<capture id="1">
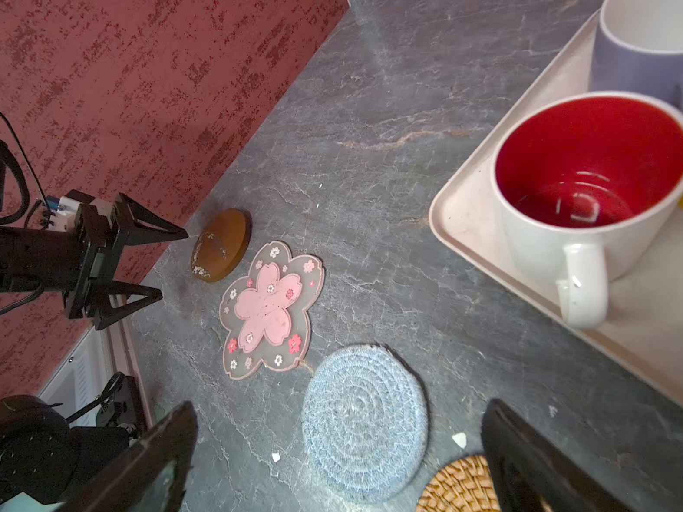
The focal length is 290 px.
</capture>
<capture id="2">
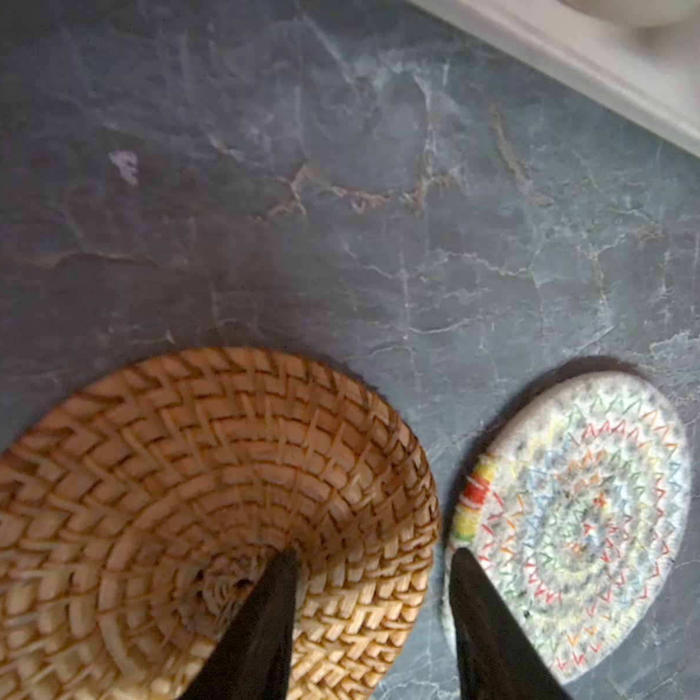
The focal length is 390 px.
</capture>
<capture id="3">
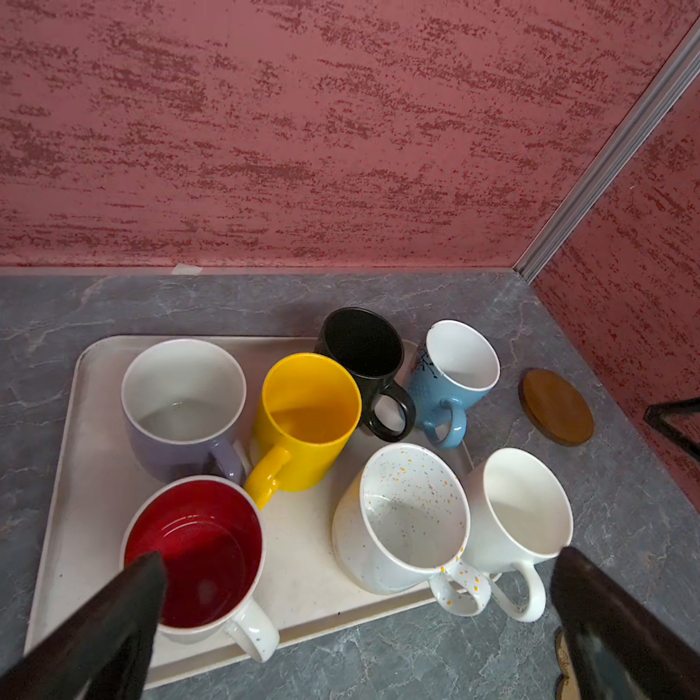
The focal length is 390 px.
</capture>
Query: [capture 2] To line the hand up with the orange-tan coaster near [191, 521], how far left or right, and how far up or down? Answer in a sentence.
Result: Slide 3.9 centimeters left and 1.6 centimeters up.
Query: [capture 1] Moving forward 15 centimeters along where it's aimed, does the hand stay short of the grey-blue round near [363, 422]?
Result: no
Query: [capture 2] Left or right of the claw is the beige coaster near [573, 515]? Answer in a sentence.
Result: I'm going with right.
